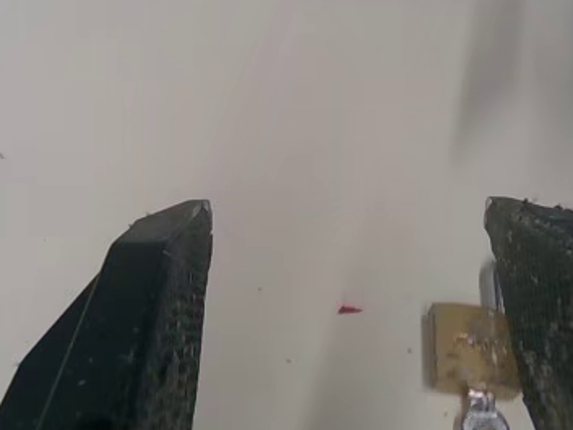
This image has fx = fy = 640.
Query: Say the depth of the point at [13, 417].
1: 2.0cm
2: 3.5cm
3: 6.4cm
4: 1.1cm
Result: 3
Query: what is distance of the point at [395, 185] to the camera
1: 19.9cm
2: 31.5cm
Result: 1
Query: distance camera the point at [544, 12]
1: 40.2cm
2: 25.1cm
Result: 2
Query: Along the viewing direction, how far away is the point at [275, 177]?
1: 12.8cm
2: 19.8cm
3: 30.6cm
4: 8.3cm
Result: 2
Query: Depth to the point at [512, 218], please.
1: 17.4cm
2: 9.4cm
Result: 2
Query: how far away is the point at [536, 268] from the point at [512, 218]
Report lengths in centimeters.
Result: 1.2cm
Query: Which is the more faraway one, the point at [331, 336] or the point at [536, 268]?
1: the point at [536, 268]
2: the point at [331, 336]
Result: 2
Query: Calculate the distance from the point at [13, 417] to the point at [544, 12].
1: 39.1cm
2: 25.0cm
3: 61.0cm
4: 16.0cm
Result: 2
